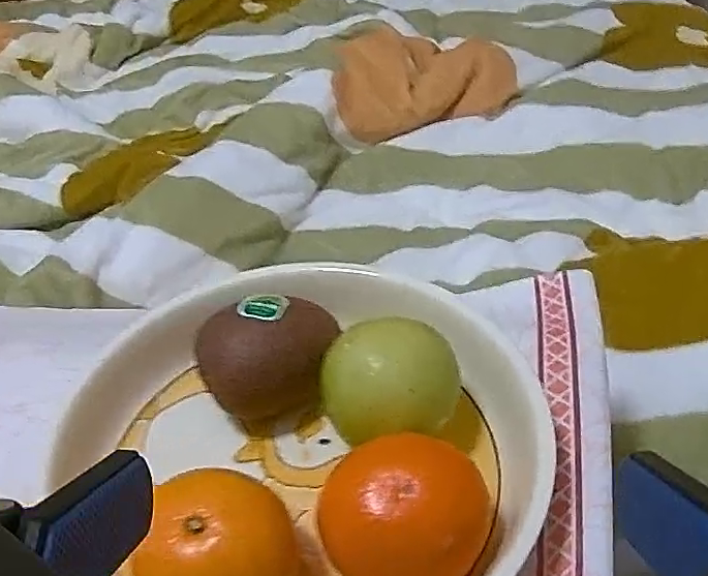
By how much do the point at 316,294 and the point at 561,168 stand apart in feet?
1.54

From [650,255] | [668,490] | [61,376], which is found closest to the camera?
[668,490]

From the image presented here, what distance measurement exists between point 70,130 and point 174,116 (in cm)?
13.1

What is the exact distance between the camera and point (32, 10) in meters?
1.23

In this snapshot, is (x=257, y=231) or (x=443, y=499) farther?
(x=257, y=231)

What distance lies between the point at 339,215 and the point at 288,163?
0.08m

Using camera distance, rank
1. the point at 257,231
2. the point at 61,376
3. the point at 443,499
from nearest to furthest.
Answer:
the point at 443,499
the point at 61,376
the point at 257,231

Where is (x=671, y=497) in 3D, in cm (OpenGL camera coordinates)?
(4.9, -3.3, -10.9)

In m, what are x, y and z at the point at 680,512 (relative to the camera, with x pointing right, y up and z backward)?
(0.049, -0.034, -0.106)

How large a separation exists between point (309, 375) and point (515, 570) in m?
0.12

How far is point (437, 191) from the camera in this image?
0.76 m

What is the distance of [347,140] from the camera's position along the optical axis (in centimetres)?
82.8

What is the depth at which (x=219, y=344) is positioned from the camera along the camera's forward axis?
0.32 meters

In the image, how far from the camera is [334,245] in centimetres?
72.0

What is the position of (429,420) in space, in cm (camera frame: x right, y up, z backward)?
(2.8, -4.9, -28.2)

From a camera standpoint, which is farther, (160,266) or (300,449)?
(160,266)

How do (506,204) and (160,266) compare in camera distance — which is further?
(506,204)

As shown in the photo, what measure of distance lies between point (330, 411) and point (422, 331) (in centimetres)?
4.8

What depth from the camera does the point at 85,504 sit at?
0.11 metres

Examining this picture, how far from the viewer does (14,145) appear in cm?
90.7

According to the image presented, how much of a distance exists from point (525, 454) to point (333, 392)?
7.7 centimetres

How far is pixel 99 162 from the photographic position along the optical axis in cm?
82.9

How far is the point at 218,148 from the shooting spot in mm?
762
